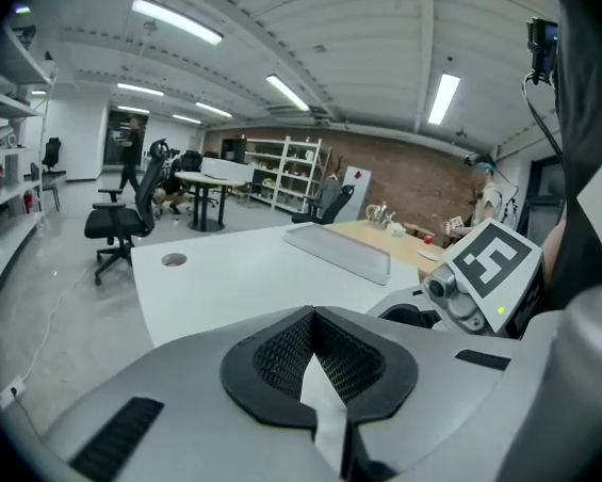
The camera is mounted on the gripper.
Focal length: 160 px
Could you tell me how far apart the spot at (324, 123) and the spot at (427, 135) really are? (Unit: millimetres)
about 2498 millimetres
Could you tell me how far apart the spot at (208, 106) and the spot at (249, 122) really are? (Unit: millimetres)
about 1797 millimetres
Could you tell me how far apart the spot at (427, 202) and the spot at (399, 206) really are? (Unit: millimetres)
about 675 millimetres
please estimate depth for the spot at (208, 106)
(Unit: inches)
about 131.6 inches
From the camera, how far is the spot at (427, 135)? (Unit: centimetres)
about 253.2 centimetres
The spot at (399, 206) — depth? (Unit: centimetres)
about 332.3 centimetres
